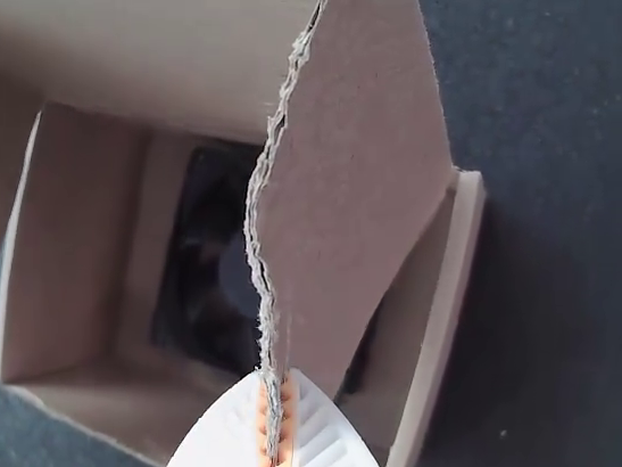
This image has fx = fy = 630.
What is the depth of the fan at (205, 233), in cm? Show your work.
True size ≈ 10.5 cm
Edges: (205, 147), (205, 362)
Size in pixels = 362 − 147 = 215 px
Distance = focal length × true size / size in pixels = 630 × 10.5 / 215 = 30.8 cm
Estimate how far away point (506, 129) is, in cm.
25.7
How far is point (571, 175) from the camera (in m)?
0.25
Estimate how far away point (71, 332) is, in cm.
29.8
